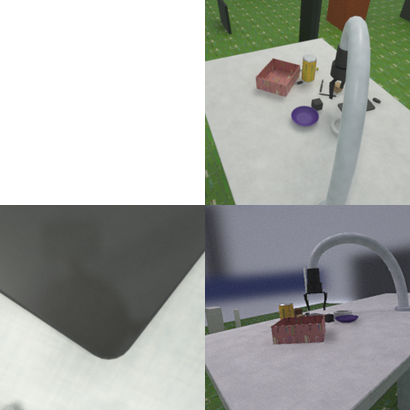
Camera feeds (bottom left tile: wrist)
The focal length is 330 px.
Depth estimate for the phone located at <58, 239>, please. 133 mm
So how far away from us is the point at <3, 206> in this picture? 128 mm
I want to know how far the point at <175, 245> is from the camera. 138 mm
